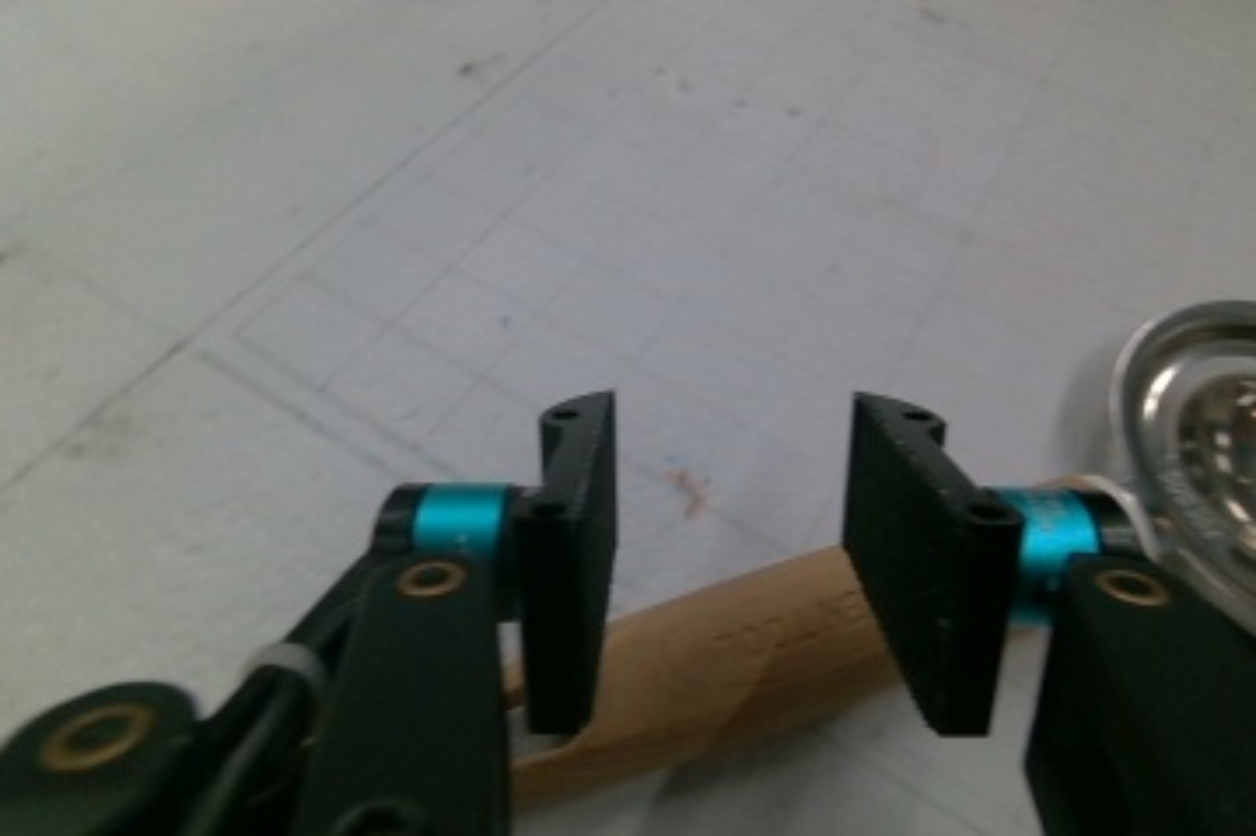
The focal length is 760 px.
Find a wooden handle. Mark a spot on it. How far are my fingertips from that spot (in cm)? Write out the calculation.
Where the fingertips would meet: pixel (726, 470), depth ≈ 11.4 cm
Wooden handle: pixel (757, 655), depth ≈ 11.9 cm
Forward = object depth − fingertip depth = 11.9 − 11.4 = 0.5 cm
Right of the fingertips ≈ 0.5 cm
Down from the fingertips ≈ 3.0 cm
Total distance = √(forward² + right² + down²) = √(0.5² + 0.5² + 3.0²) = 3.1 cm
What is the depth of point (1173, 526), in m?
0.14
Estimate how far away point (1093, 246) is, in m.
0.19
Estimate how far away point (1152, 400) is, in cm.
15.5
